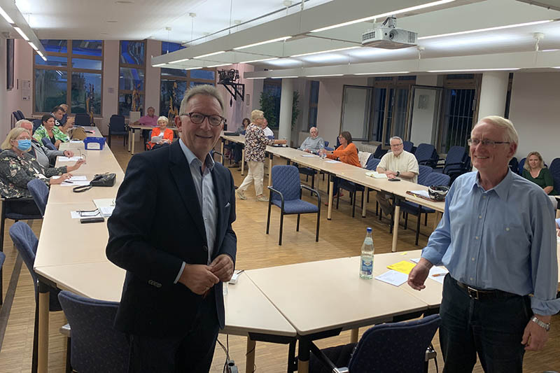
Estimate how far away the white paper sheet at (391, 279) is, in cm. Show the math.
Opposite edges: (380, 274), (406, 282)
Actual size ≈ 17.8 cm
Apparent size = √((406 − 380)² + (282 − 274)²) = 27 px
Focal length ≈ 460 px
Distance = focal length × actual size ÷ apparent size = 460 × 17.8 ÷ 27 = 303.3 cm
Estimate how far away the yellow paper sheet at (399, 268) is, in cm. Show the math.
Opposite edges: (387, 266), (410, 272)
Actual size ≈ 16.5 cm
Apparent size = √((410 − 387)² + (272 − 266)²) = 24 px
Distance = focal length × actual size ÷ apparent size = 460 × 16.5 ÷ 24 = 316.2 cm
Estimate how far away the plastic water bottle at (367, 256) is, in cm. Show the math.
Opposite edges: (369, 227), (365, 279)
Actual size ≈ 34.1 cm
Apparent size = √((369 − 365)² + (279 − 227)²) = 52 px
Distance = focal length × actual size ÷ apparent size = 460 × 34.1 ÷ 52 = 301.7 cm
